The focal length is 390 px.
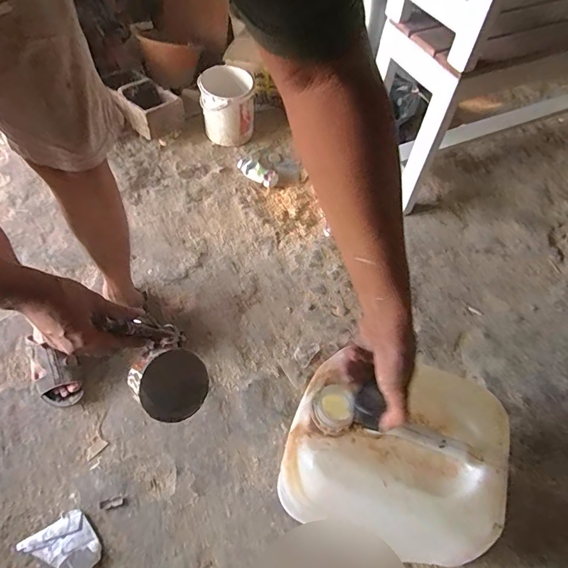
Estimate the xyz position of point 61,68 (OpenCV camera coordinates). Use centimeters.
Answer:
(-28.0, -27.1, 49.1)

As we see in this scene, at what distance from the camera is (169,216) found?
1.24 metres

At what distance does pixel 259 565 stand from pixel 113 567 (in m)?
0.28

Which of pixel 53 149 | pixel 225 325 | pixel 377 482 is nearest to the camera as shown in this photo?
pixel 377 482

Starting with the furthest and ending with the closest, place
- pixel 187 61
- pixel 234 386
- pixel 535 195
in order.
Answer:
1. pixel 187 61
2. pixel 535 195
3. pixel 234 386

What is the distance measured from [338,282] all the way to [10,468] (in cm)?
88.9

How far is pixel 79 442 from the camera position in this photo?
869 mm

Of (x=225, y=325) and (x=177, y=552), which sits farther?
(x=225, y=325)

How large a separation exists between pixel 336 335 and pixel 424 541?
1.940 feet

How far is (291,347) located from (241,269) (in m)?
0.29

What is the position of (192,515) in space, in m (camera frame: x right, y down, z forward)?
(-0.188, 0.476, 0.803)

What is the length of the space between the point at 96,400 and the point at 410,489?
743mm

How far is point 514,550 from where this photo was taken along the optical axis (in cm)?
80.3

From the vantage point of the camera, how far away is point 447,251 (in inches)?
46.88

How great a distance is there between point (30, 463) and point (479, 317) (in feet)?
3.77

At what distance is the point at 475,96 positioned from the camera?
1715mm

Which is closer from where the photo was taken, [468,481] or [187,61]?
[468,481]

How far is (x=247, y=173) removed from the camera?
1.35 m

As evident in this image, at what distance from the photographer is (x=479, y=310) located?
3.570ft

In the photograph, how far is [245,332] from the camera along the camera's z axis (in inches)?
41.11

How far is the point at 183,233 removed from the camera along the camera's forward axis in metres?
1.20

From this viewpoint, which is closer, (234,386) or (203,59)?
(234,386)

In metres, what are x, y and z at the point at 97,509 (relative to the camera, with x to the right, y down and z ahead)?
(-0.381, 0.460, 0.799)
